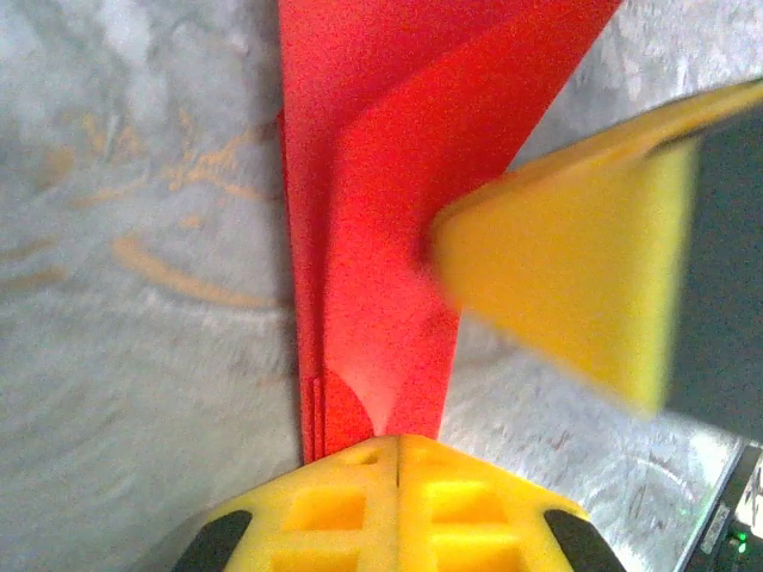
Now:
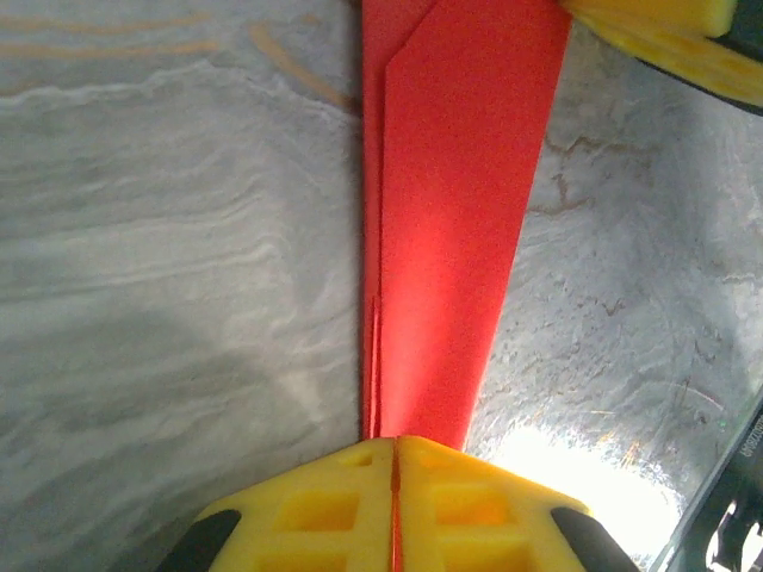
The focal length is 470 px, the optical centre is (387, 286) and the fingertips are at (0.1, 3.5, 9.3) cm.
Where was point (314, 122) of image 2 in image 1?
[195, 330]
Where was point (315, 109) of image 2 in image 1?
[197, 316]
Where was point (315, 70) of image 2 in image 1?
[197, 274]
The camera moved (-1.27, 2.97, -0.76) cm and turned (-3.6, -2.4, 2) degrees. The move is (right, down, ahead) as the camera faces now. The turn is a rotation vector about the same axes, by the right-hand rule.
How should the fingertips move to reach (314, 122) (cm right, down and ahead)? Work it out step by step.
Match in image 1: (195, 330)
Lens distortion: small
With the camera's turn undone = (195, 330) rotated by (3.6, 2.4, -2) degrees = (219, 306)
Parallax in y = 306 − 122 = 184 px
Pixels from centre = 306 − 286 = 20 px
Depth = (focal length × move down − pixels from centre × move ahead) ÷ parallax = (470 × 2.97 − 20 × (-0.76)) ÷ 184 = (1395.9 − (-15.2)) ÷ 184 = 1411.1 ÷ 184 = 7.7 cm
Right of the camera = (x − centre x) × depth ÷ focal length = (314 − 387) × 7.7 ÷ 470 = -1.2 cm
Down from the camera = (y − centre y) × depth ÷ focal length = (122 − 286) × 7.7 ÷ 470 = -2.7 cm
Offset = (right, down, depth) − fingertips = (-1.2, -2.7, 7.7) − (0.1, 3.5, 9.3) = (-1.3, -6.2, -1.6) cm
Between the fingers? no
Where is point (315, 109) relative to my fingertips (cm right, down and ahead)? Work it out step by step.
Match in image 1: (197, 316)
Lens distortion: small
With the camera's turn undone = (197, 316) rotated by (3.6, 2.4, -2) degrees = (221, 292)
Parallax in y = 292 − 109 = 183 px
Pixels from centre = 292 − 286 = 6 px
Depth = (focal length × move down − pixels from centre × move ahead) ÷ parallax = (470 × 2.97 − 6 × (-0.76)) ÷ 183 = (1395.9 − (-4.56)) ÷ 183 = 1400.46 ÷ 183 = 7.7 cm
Right of the camera = (x − centre x) × depth ÷ focal length = (315 − 387) × 7.7 ÷ 470 = -1.2 cm
Down from the camera = (y − centre y) × depth ÷ focal length = (109 − 286) × 7.7 ÷ 470 = -2.9 cm
Offset = (right, down, depth) − fingertips = (-1.2, -2.9, 7.7) − (0.1, 3.5, 9.3) = (-1.3, -6.4, -1.6) cm
Between the fingers? no
